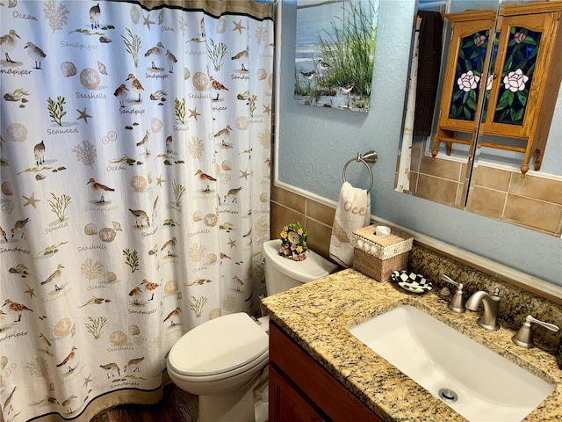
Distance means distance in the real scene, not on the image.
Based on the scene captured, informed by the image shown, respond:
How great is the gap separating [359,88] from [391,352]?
920 mm

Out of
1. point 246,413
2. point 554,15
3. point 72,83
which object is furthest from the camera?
point 246,413

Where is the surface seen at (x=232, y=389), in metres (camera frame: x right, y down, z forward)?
(-0.20, 0.75, 1.61)

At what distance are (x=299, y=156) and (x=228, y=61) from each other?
0.52m

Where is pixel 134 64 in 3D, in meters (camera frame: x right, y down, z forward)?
(-0.56, -0.56, 1.47)

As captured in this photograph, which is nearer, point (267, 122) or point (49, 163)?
point (49, 163)

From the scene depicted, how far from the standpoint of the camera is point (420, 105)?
126 cm

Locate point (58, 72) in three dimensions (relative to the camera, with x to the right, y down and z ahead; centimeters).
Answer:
(-79, -49, 136)

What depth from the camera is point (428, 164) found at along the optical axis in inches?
50.3

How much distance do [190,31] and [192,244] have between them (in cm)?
92

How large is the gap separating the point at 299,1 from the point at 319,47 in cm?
24

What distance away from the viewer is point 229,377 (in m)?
1.52

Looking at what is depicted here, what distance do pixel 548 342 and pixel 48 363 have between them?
182 centimetres

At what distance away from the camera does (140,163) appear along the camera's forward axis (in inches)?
61.3

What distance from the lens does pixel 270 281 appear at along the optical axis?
1.78 m

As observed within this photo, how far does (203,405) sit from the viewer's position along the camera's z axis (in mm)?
1675

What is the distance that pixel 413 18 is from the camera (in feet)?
4.03

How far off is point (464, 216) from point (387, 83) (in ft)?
1.72

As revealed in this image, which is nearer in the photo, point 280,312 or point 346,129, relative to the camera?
point 280,312

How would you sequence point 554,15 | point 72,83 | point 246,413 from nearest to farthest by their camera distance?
point 554,15, point 72,83, point 246,413

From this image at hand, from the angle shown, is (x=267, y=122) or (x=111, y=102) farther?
(x=267, y=122)

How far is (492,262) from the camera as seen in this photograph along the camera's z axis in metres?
1.15

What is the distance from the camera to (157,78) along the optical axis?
1.54m
